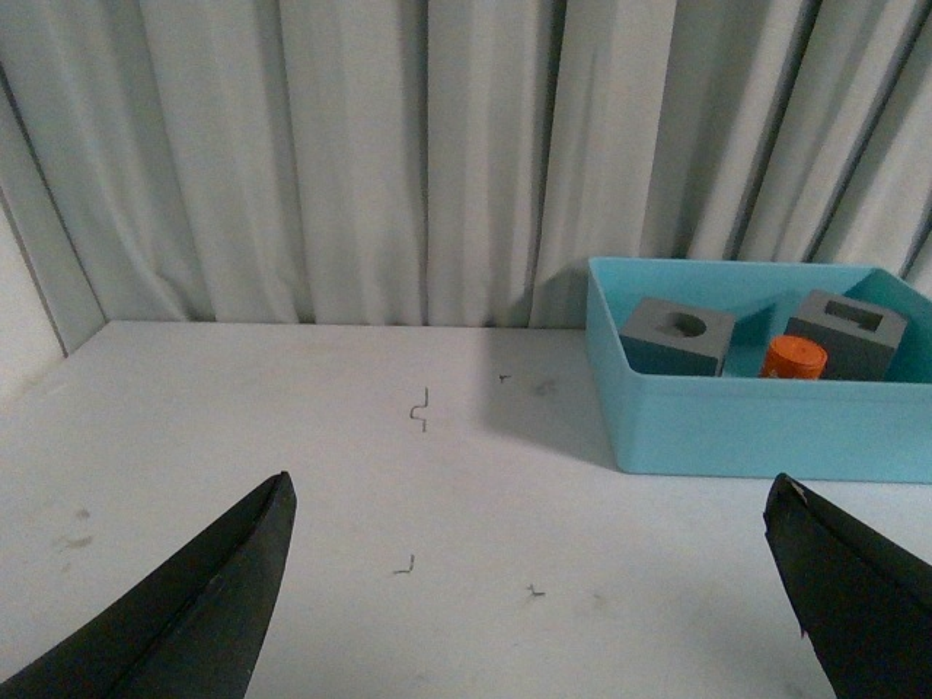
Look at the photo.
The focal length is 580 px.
The blue box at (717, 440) lies to the gripper's right.
In the pointing direction, the distance still to close between the jaws and the blue box is 0.284 meters.
